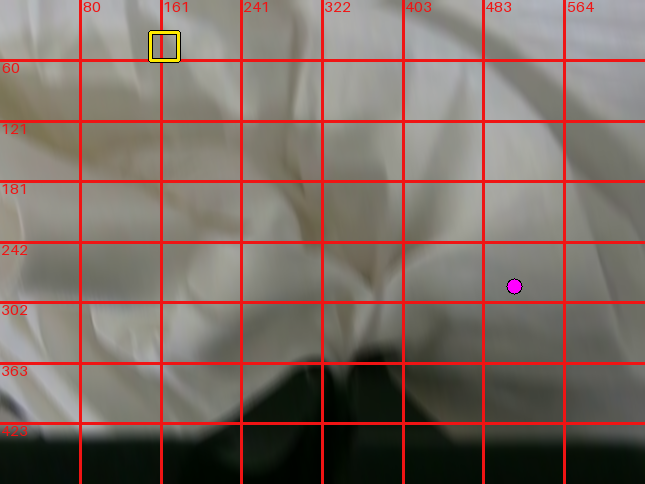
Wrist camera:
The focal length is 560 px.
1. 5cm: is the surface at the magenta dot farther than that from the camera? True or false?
True.
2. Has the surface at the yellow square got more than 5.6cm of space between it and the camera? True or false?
True.
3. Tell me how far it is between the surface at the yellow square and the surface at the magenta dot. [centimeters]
9.6cm.
